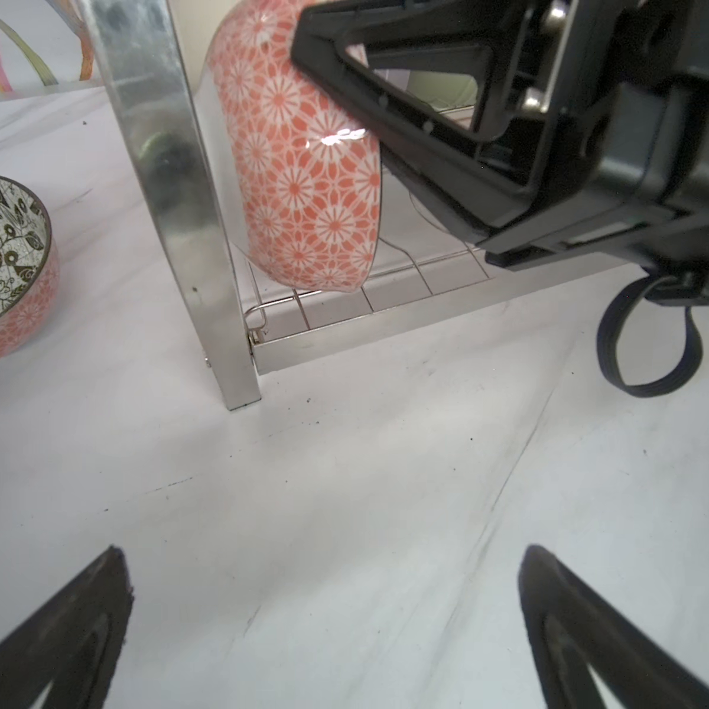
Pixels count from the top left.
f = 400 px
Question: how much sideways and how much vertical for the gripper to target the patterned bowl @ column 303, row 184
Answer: You'd go 0.005 metres left and 0.073 metres up.

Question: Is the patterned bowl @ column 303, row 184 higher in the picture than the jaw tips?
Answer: Yes.

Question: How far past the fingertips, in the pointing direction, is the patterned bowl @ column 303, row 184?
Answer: 0.074 metres ahead.

